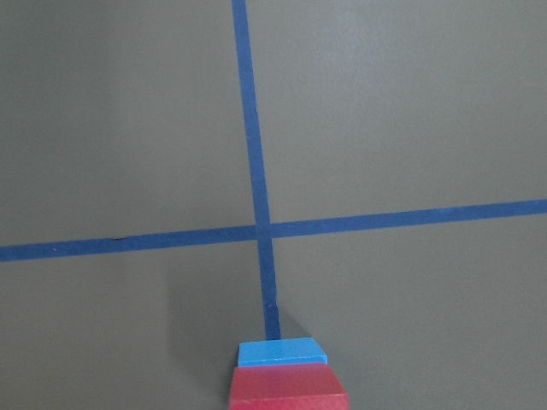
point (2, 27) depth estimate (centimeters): 27
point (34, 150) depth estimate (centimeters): 27
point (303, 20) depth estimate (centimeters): 28
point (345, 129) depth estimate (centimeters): 28
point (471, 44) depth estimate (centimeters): 29
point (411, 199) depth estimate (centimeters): 27
